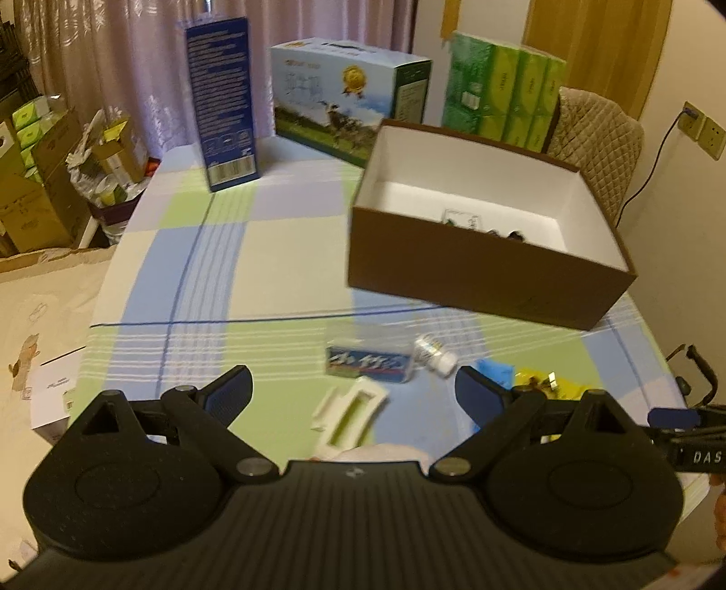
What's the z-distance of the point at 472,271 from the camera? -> 347 millimeters
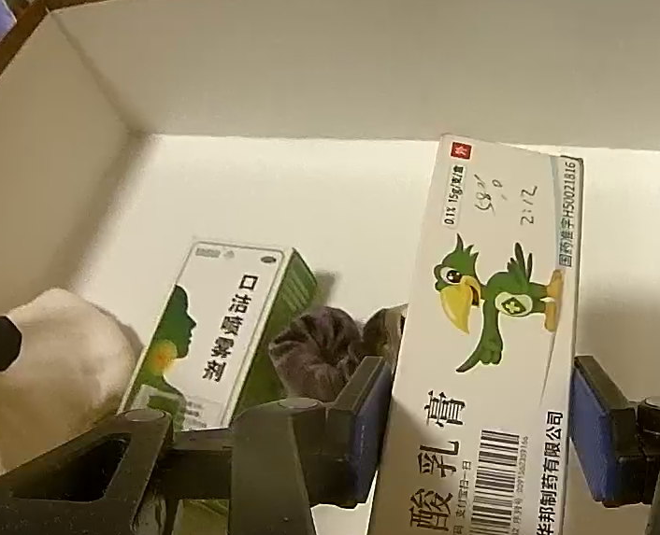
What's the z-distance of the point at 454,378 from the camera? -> 130 millimeters
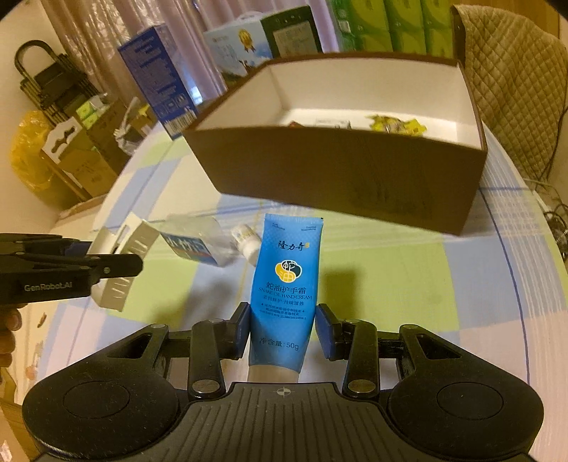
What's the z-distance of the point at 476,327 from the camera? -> 190 millimeters
